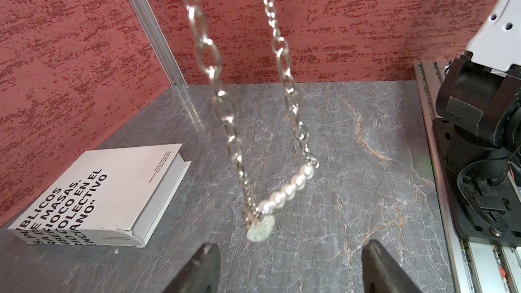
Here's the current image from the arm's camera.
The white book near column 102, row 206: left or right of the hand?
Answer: The side of the gripper that the white book near column 102, row 206 is on is the left.
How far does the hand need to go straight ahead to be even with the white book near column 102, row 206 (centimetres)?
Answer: To be level with the white book near column 102, row 206, the gripper must still advance 20.4 cm.
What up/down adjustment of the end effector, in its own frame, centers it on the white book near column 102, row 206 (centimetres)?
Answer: For the arm to point straight at the white book near column 102, row 206, its up/down shift in the gripper frame is 18.9 cm down.
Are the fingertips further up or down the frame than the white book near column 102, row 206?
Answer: The fingertips are further down in the frame.
